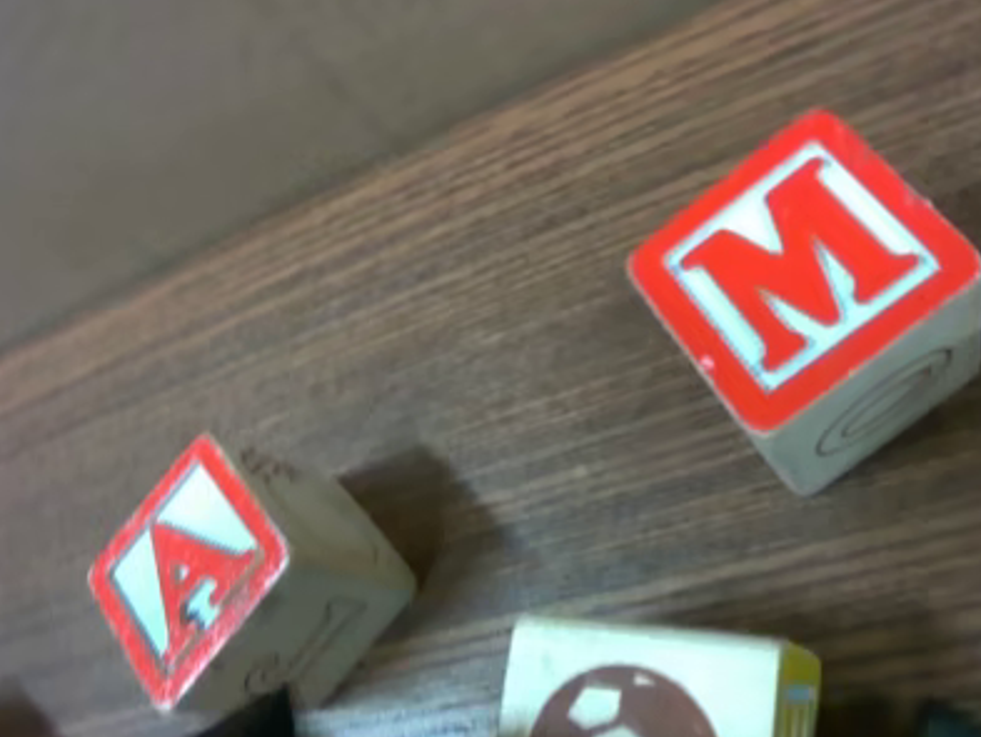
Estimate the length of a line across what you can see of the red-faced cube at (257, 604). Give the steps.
Actual span: about 3.9 cm
Opposite edges: (143, 508), (342, 675)
Span in pixels = sqrt((342 - 143)^2 + (675 - 508)^2) = 260 px
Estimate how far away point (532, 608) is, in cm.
12.4
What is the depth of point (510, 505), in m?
0.131
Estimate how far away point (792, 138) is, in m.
0.096
